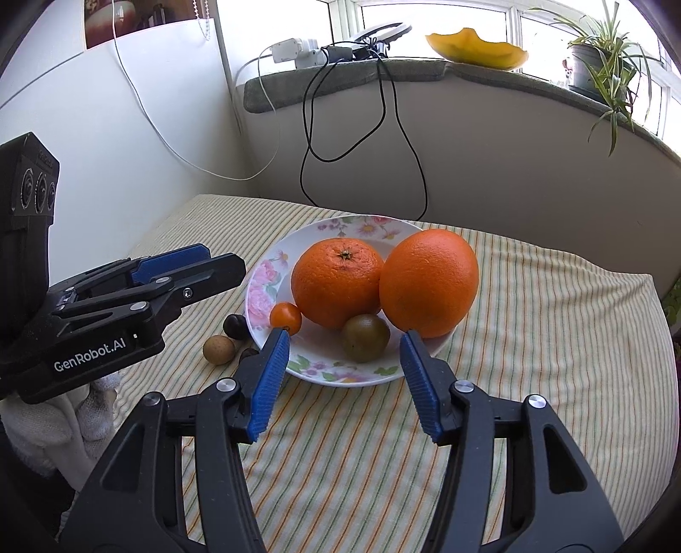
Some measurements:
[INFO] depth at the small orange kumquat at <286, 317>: 176 millimeters.
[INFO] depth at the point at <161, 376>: 184 millimeters.
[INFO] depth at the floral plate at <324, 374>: 154 millimeters.
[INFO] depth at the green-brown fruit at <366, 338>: 159 millimeters.
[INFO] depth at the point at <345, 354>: 177 millimeters.
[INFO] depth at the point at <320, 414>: 158 millimeters.
